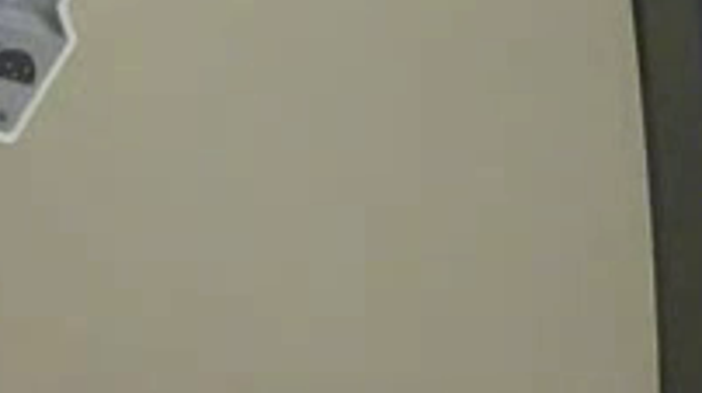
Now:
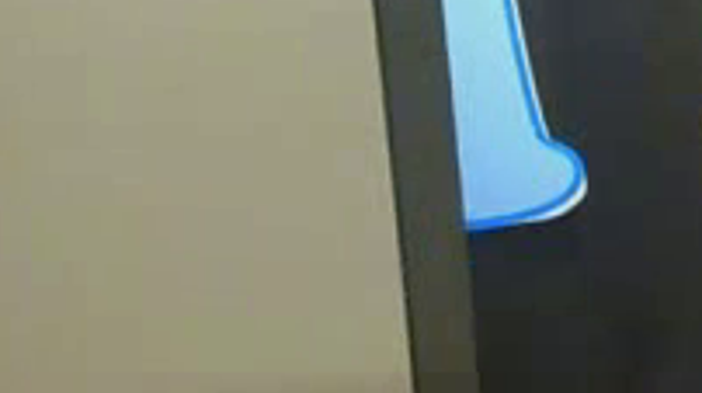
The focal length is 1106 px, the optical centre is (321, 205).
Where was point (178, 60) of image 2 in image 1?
[476, 216]
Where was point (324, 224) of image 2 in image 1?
[595, 361]
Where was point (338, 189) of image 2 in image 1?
[609, 330]
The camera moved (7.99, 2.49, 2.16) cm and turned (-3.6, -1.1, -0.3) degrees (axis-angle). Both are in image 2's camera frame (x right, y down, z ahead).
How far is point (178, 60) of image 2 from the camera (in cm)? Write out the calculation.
Same point in image 1: (476, 216)
Lens distortion: too large to triangulate
Depth ~ 26.2 cm
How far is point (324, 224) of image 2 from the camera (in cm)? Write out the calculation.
Same point in image 1: (595, 361)
Lens distortion: too large to triangulate
Depth ~ 27.3 cm
